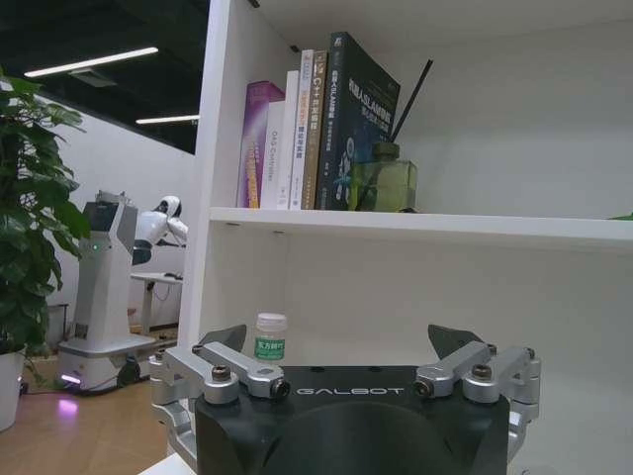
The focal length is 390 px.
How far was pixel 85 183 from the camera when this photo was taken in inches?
138.73

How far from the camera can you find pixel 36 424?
2.078m

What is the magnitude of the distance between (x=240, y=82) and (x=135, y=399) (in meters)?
2.488

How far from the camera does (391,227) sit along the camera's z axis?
0.438 meters

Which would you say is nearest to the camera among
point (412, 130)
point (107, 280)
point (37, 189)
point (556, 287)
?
point (556, 287)

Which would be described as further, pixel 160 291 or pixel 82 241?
pixel 160 291

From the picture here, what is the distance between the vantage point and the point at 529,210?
59.5 centimetres

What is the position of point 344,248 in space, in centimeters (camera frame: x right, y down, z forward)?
(5.2, 1.3, 71.0)

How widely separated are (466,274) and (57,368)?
9.173 feet

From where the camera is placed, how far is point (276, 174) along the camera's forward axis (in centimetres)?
57.1

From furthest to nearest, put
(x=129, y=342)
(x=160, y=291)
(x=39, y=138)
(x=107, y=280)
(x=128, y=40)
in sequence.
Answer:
(x=128, y=40), (x=160, y=291), (x=129, y=342), (x=107, y=280), (x=39, y=138)

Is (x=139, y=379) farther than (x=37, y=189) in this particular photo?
Yes

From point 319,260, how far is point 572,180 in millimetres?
423

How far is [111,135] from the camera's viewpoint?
375.5cm

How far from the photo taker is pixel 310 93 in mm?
551

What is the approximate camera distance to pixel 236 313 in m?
0.619

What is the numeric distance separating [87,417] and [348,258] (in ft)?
7.302

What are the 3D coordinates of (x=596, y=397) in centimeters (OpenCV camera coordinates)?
(39.8, 22.0, 54.8)

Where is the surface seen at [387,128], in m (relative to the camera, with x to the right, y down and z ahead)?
(0.123, -0.196, 0.672)

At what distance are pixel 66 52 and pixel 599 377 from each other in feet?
21.115

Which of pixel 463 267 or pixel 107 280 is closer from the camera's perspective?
pixel 463 267

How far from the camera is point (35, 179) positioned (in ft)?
6.046

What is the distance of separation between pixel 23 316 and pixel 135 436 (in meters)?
0.825
